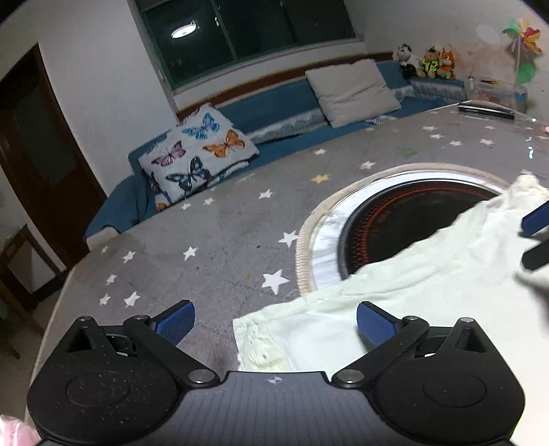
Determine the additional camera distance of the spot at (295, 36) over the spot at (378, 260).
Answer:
173.8 centimetres.
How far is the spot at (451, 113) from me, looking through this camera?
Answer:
44.3 centimetres.
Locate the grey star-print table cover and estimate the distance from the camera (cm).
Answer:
(206, 233), 33.7 centimetres
